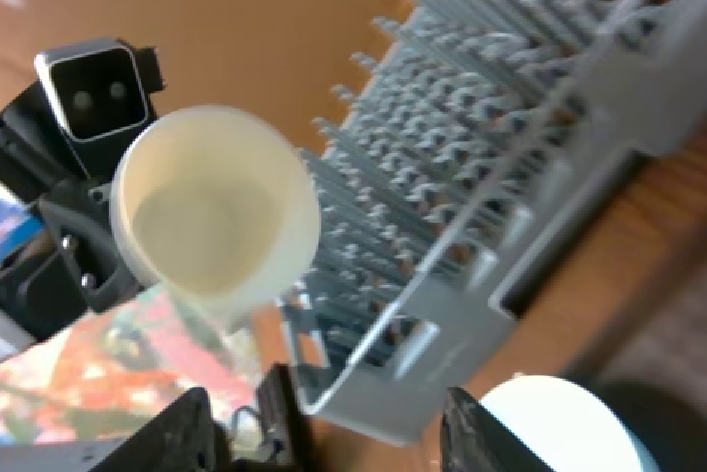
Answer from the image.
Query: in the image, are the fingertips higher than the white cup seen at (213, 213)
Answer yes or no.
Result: no
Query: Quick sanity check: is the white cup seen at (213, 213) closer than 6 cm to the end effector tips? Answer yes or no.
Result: no
